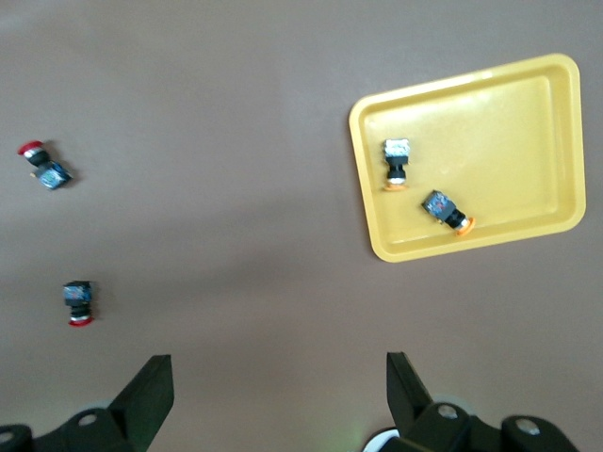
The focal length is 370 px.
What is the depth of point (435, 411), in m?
0.105
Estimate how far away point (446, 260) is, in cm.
61.9
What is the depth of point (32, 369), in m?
0.719
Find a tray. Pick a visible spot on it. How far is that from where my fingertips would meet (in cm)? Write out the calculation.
Where the fingertips would meet: pixel (279, 360), depth ≈ 16.4 cm
Tray: pixel (509, 113), depth ≈ 56.1 cm
Forward = object depth − fingertip depth = 56.1 − 16.4 = 39.7 cm
Right of the fingertips ≈ 32.9 cm
Down from the fingertips ≈ -23.7 cm
Total distance = √(forward² + right² + down²) = √(39.7² + 32.9² + (-23.7)²) = 56.7 cm
